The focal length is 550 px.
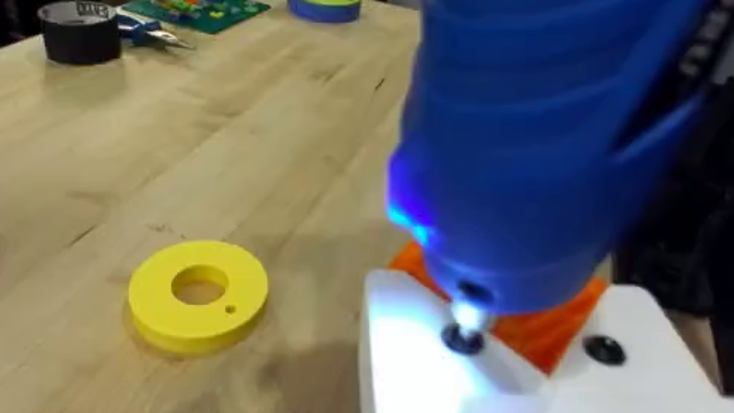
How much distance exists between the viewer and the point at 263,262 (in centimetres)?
40.4

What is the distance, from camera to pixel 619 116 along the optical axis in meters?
0.088

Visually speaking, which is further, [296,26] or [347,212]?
[296,26]

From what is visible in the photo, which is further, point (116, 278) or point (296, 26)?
point (296, 26)

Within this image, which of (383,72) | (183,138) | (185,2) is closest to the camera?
(183,138)

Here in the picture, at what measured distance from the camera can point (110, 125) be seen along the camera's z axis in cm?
53.1

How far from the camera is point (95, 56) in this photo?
2.070 ft

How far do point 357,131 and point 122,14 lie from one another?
415mm

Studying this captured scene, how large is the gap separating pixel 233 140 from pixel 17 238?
0.696 ft

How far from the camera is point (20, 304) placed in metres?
0.342

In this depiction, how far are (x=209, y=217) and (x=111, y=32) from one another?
1.131ft

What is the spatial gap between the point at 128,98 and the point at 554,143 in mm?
580

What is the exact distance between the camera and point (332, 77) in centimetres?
69.2

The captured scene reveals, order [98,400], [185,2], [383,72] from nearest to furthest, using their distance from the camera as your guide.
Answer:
[98,400], [383,72], [185,2]

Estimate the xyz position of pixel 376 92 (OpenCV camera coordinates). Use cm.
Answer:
(1.1, -14.0, 67.0)

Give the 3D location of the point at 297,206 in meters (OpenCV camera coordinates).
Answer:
(-0.059, 0.000, 0.464)

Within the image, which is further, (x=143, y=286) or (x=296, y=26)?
(x=296, y=26)

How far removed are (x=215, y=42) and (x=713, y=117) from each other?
23.24 inches

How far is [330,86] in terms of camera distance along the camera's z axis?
26.39 inches

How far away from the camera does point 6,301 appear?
34.2 cm

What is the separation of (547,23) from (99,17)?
69.7 cm

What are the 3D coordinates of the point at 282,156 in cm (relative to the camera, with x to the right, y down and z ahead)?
(-8.2, -4.8, 52.6)

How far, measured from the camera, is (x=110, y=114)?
54.7 centimetres
